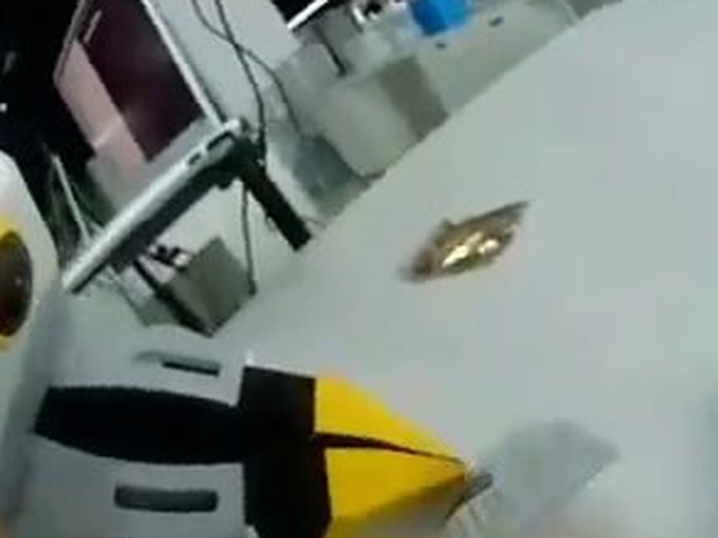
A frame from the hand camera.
the surface at (232, 256) distance to camera: 6.2 ft
depth reading for the surface at (183, 350): 0.5 ft
farther target (the surface at (340, 99), the surface at (345, 15)): the surface at (345, 15)
d(the surface at (232, 256), the surface at (183, 350)): 5.9 ft
camera range to the surface at (30, 269): 0.3 ft
farther from lens, the surface at (1, 411) or the surface at (340, 170): the surface at (340, 170)
true distance the surface at (1, 411) to the surface at (340, 170): 12.8 ft
